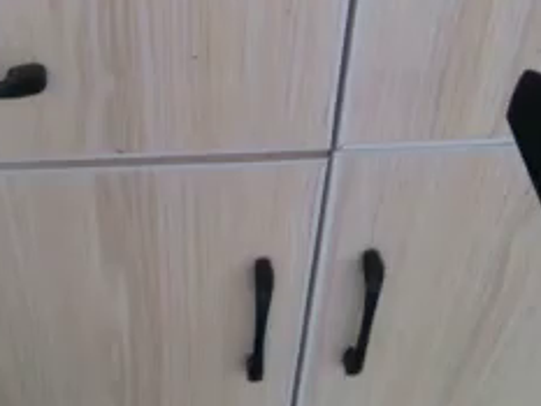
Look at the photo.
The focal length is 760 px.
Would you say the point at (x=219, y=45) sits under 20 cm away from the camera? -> nope
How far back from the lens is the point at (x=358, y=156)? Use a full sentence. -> The image puts the point at (x=358, y=156) at a depth of 48.5 cm.
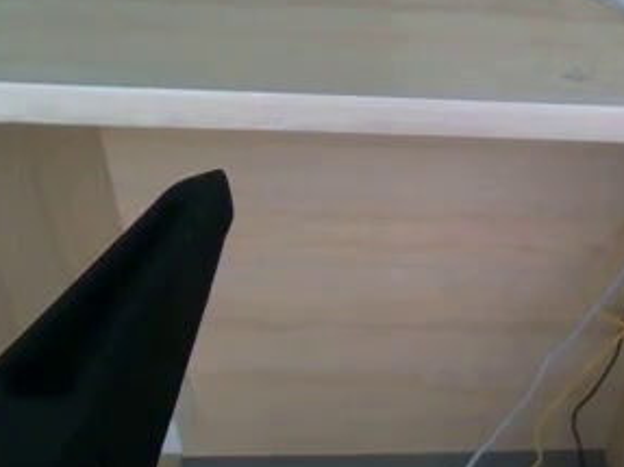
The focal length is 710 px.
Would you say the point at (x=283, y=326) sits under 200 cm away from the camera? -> yep
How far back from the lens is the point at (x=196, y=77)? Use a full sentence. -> The image puts the point at (x=196, y=77) at a depth of 35.6 cm.
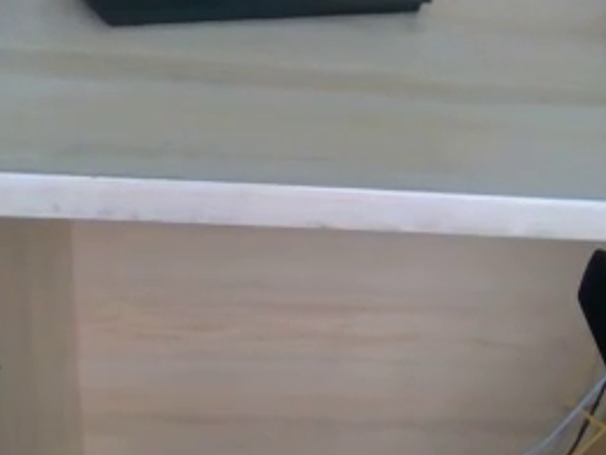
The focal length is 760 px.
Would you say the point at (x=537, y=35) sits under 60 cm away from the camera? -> yep
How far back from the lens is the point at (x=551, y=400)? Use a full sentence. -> The image puts the point at (x=551, y=400) at a depth of 104.5 cm.
